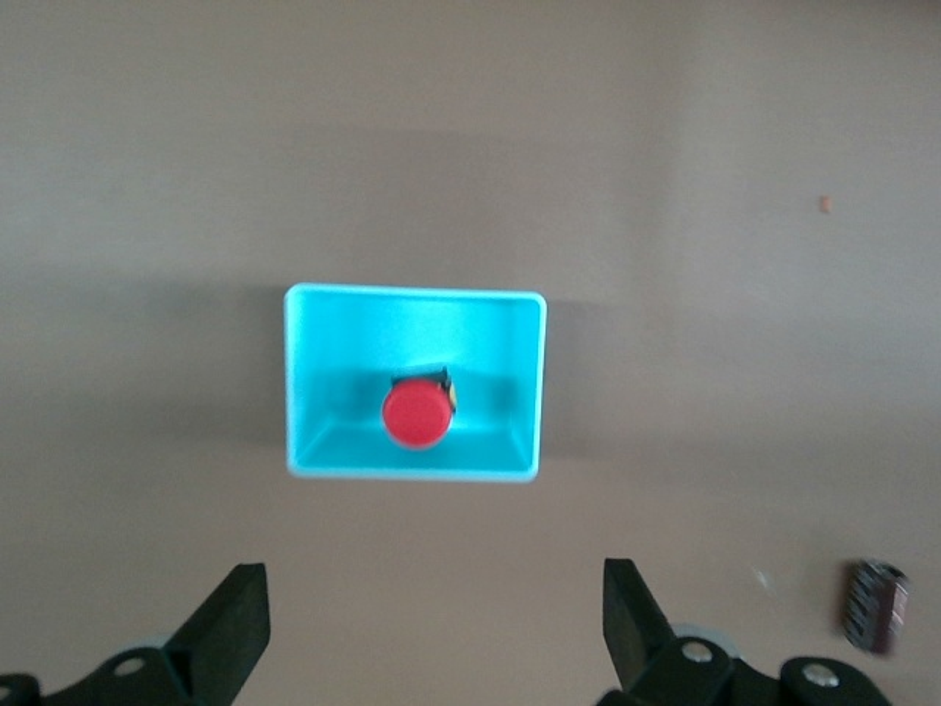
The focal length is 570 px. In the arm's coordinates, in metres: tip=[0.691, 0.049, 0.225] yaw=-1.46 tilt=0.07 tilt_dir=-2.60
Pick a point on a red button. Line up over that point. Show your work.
Red button: at (416, 408)
Spot straight below the gripper: (447, 430)
Error right in the image ≈ -0.016 m
Error up in the image ≈ 0.014 m
Image right, in the arm's axes = (cos(yaw), sin(yaw)) = (cos(-1.46), sin(-1.46)) = (0.111, -0.994)
Image up, in the arm's axes = (-sin(yaw), cos(yaw)) = (0.994, 0.111)
Move = error right × image right + error up × image up = -0.016 × (0.111, -0.994) + 0.014 × (0.994, 0.111) = (0.012, 0.017) m
New position = tip + move = (0.691, 0.049) + (0.012, 0.017) = (0.703, 0.066) m
Distance to move = √(0.012² + 0.017²) = 0.021 m
Lined up before the move (within 0.02 m)? 0.021 ≥ 0.02, so no
